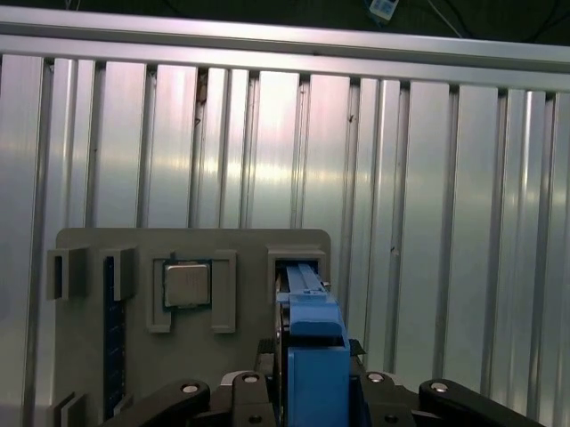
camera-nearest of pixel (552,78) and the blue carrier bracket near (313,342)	blue carrier bracket near (313,342)
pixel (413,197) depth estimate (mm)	279
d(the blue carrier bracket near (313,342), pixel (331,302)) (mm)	20
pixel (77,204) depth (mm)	271
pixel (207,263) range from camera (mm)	262
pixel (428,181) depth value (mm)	279
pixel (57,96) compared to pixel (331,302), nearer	pixel (331,302)
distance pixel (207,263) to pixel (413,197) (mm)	168
